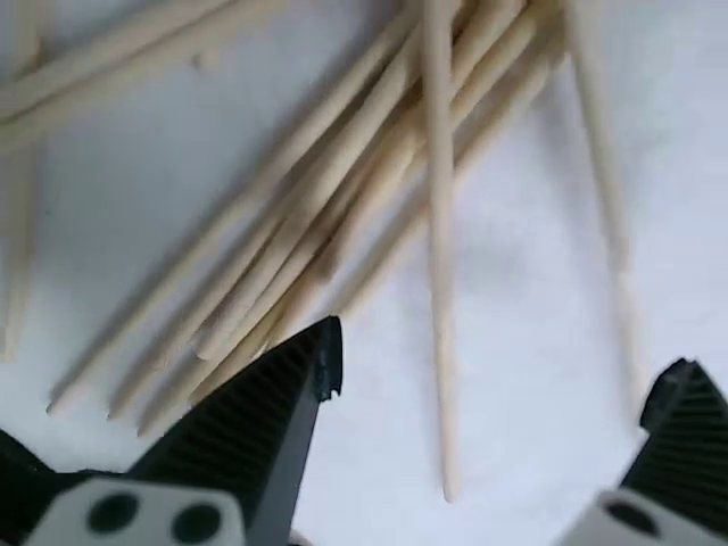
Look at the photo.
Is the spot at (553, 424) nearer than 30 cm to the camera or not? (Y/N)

Y

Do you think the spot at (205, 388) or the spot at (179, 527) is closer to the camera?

The nearer one is the spot at (179, 527).

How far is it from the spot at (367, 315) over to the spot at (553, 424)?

Approximately 7 cm.

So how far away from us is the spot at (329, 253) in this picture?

It's about 14 cm away.

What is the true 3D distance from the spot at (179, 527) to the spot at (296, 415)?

I get 3 cm.

